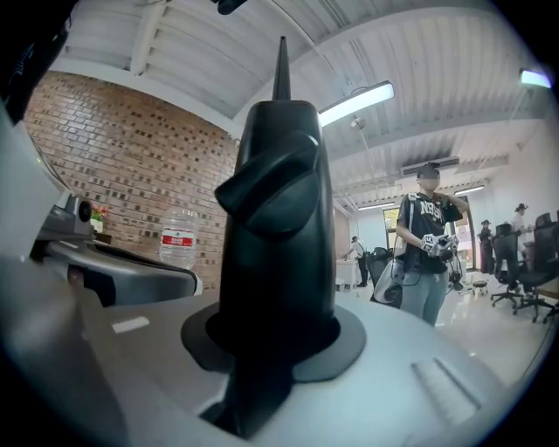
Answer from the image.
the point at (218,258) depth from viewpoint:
106.5 centimetres
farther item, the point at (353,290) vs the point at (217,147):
The point at (353,290)
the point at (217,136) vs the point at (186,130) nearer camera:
The point at (186,130)
